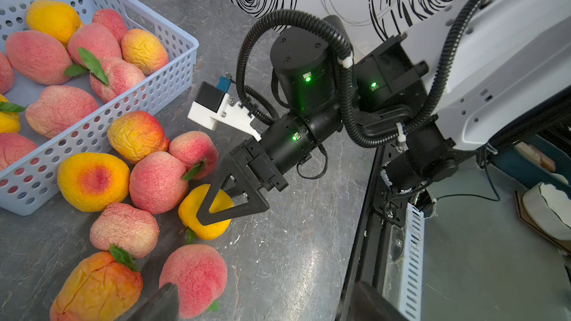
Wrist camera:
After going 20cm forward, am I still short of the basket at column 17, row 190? no
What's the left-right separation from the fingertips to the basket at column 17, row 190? left: 25.9cm
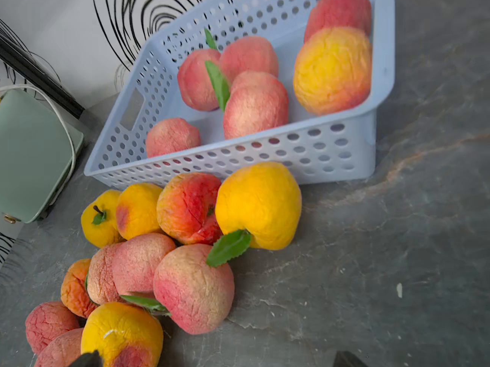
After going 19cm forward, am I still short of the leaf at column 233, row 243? no
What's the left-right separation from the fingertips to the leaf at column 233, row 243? right: 1.2cm
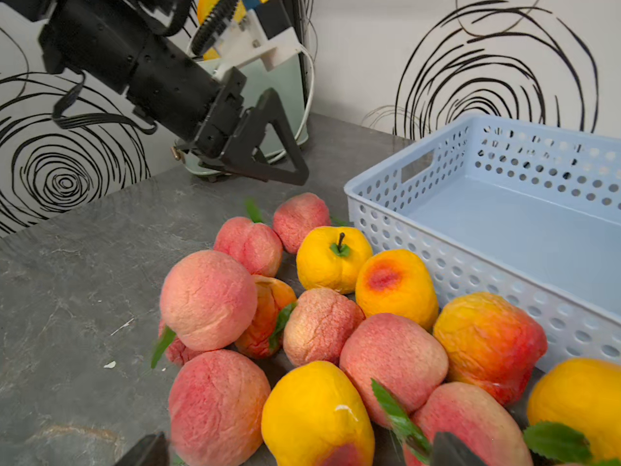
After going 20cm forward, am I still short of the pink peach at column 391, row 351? no
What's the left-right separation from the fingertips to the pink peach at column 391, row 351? right: 5.6cm
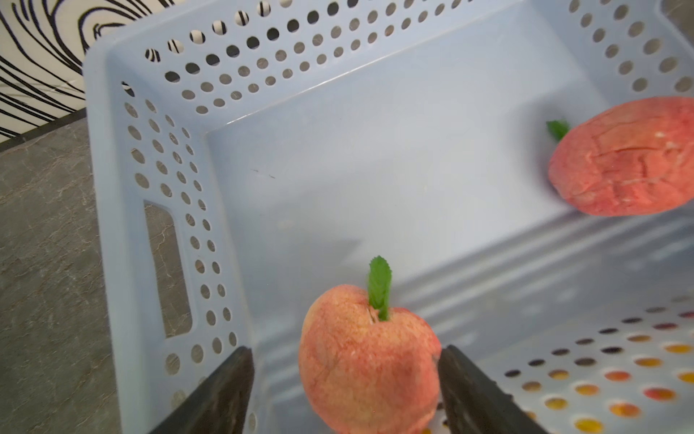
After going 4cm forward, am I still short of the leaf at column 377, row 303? no
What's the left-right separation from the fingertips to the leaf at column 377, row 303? right: 1.5cm
